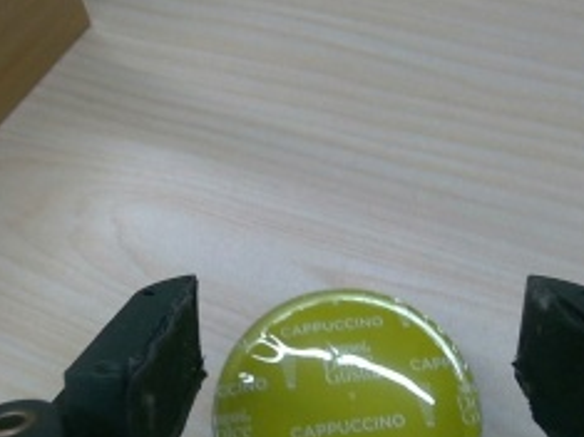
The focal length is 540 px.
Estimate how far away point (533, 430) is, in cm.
13.9
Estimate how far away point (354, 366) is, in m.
0.110
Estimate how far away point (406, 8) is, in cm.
23.0
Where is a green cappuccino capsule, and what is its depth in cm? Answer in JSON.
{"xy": [346, 423], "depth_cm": 10.4}
